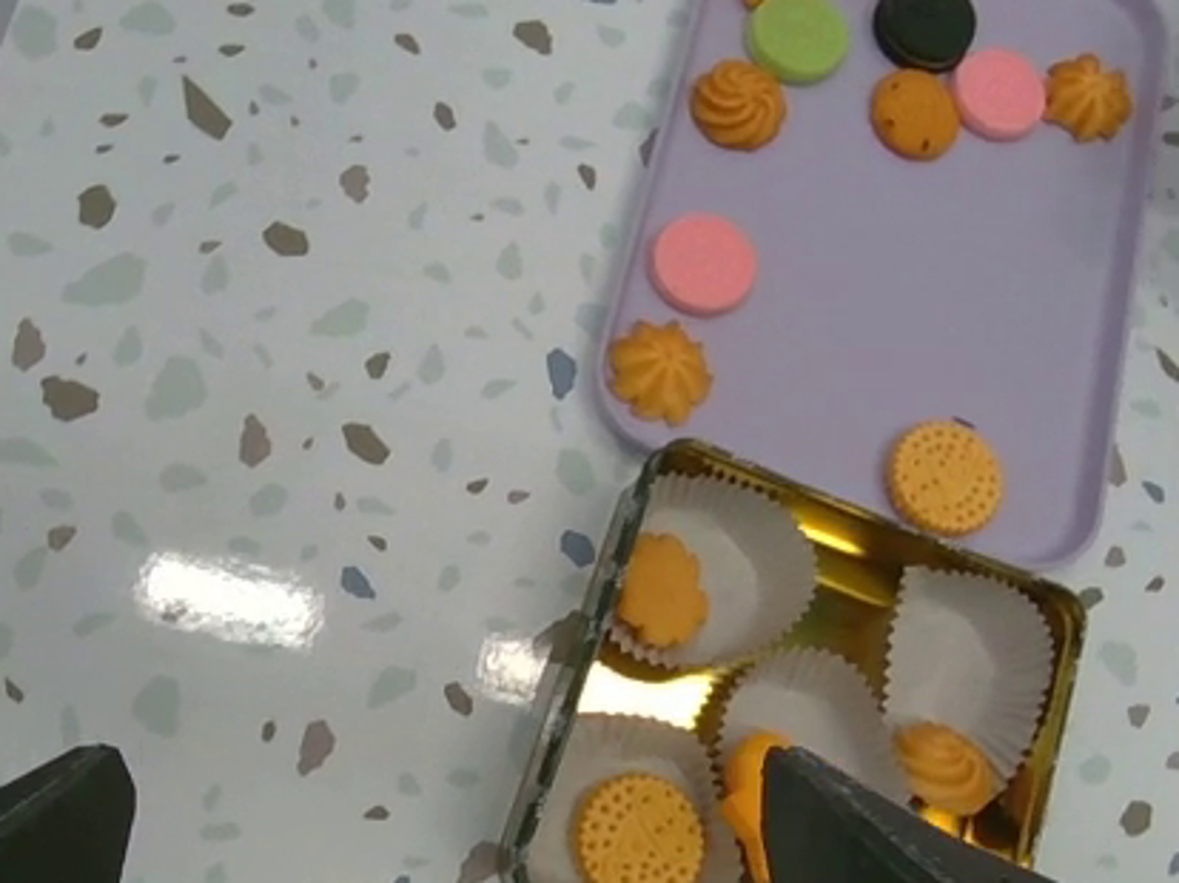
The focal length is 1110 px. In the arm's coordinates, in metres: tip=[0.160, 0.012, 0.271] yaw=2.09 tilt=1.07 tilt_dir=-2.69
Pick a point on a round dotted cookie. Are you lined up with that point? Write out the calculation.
Round dotted cookie: at (639, 838)
Where the gripper would land, going straight down: (388, 815)
Gap right in the picture ≈ 0.089 m
Gap up in the picture ≈ -0.008 m
Picture right, in the arm's axes = (cos(yaw), sin(yaw)) = (cos(2.09), sin(2.09)) = (-0.496, 0.868)
Picture up, in the arm's axes = (-sin(yaw), cos(yaw)) = (-0.868, -0.496)
Move = gap right × picture right + gap up × picture up = 0.089 × (-0.496, 0.868) + (-0.008) × (-0.868, -0.496) = (-0.037, 0.081) m
Target = tip + move = (0.160, 0.012) + (-0.037, 0.081) = (0.123, 0.093) m
Length of the move = √((-0.037)² + 0.081²) = 0.089 m
Lined up (within 0.02 m)? 0.089 ≥ 0.02, so no
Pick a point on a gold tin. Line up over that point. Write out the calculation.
Gold tin: at (867, 554)
Where the gripper would land, going straight down: (388, 815)
Gap right in the picture ≈ 0.176 m
Gap up in the picture ≈ 0.096 m
Picture right, in the arm's axes = (cos(yaw), sin(yaw)) = (cos(2.09), sin(2.09)) = (-0.496, 0.868)
Picture up, in the arm's axes = (-sin(yaw), cos(yaw)) = (-0.868, -0.496)
Move = gap right × picture right + gap up × picture up = 0.176 × (-0.496, 0.868) + 0.096 × (-0.868, -0.496) = (-0.171, 0.105) m
Target = tip + move = (0.160, 0.012) + (-0.171, 0.105) = (-0.011, 0.117) m
Length of the move = √((-0.171)² + 0.105²) = 0.201 m
Lined up to begin with (within 0.02 m)? 0.201 ≥ 0.02, so no
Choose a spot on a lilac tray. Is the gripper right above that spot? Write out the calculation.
Lilac tray: at (955, 289)
Where the gripper would land, going straight down: (388, 815)
Gap right in the picture ≈ 0.240 m
Gap up in the picture ≈ 0.224 m
Picture right, in the arm's axes = (cos(yaw), sin(yaw)) = (cos(2.09), sin(2.09)) = (-0.496, 0.868)
Picture up, in the arm's axes = (-sin(yaw), cos(yaw)) = (-0.868, -0.496)
Move = gap right × picture right + gap up × picture up = 0.240 × (-0.496, 0.868) + 0.224 × (-0.868, -0.496) = (-0.313, 0.097) m
Target = tip + move = (0.160, 0.012) + (-0.313, 0.097) = (-0.153, 0.109) m
Length of the move = √((-0.313)² + 0.097²) = 0.328 m
Lined up (within 0.02 m)? 0.328 ≥ 0.02, so no
